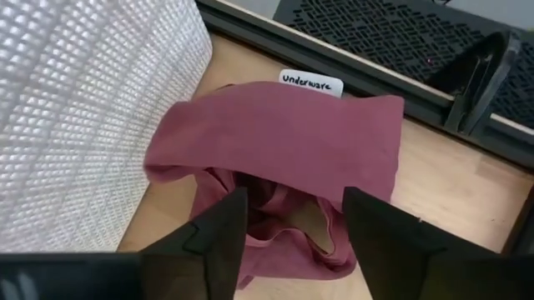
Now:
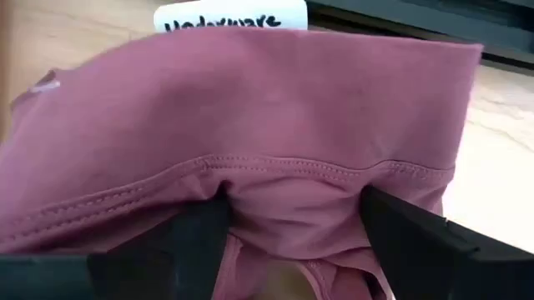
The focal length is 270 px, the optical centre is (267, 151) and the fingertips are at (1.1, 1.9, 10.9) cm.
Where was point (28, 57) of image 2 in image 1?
[214, 77]
